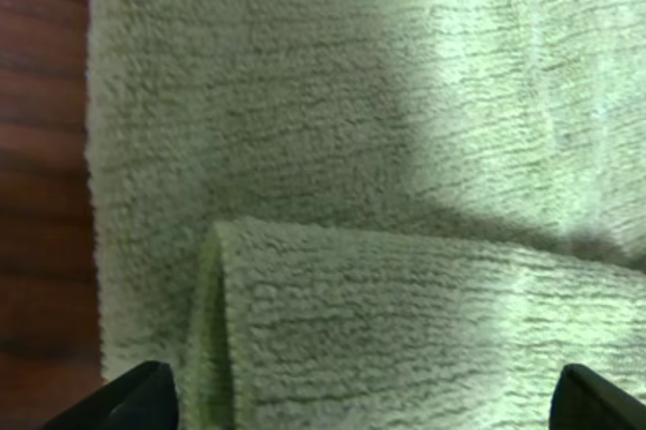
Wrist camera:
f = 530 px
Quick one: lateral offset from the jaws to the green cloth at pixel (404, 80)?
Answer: Right: 1.4 centimetres
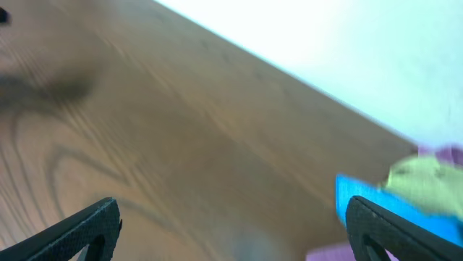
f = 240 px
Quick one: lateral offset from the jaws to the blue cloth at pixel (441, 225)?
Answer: Right: 28.8 centimetres
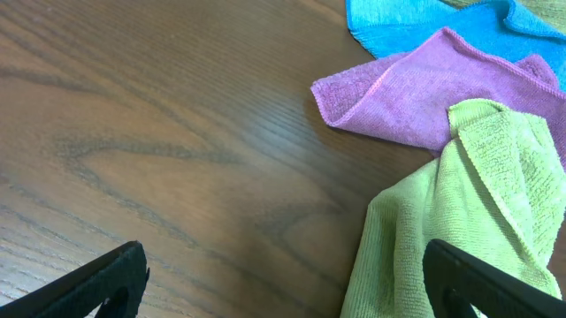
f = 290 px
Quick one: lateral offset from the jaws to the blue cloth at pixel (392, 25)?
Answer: Right: 11.4 centimetres
